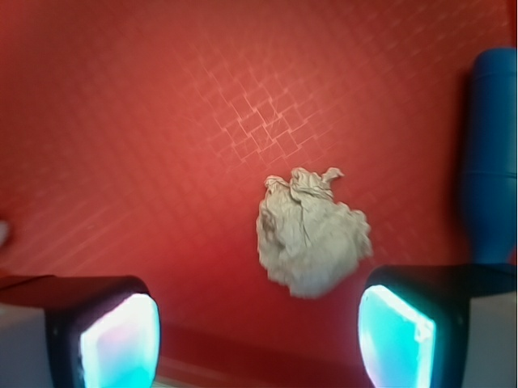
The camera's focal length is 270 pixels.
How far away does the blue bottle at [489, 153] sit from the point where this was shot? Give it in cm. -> About 9.9 cm.
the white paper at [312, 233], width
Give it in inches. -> I'd put it at 1.8 in.
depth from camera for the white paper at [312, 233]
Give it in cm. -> I'd say 10.2 cm.
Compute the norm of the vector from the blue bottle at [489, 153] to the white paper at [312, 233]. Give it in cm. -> Close to 8.0 cm.
